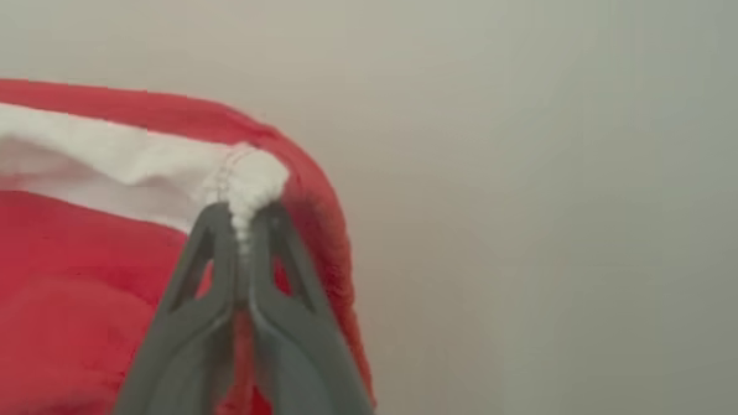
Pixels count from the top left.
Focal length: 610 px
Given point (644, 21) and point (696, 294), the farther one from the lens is point (696, 294).
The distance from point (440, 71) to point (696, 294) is 6 inches.
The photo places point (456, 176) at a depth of 11 inches.
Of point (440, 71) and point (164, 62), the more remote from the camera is point (164, 62).
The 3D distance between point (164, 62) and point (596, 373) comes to 11 inches.
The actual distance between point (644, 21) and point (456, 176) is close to 4 inches.
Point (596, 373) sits 12 inches from the camera.
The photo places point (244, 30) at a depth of 12 inches.
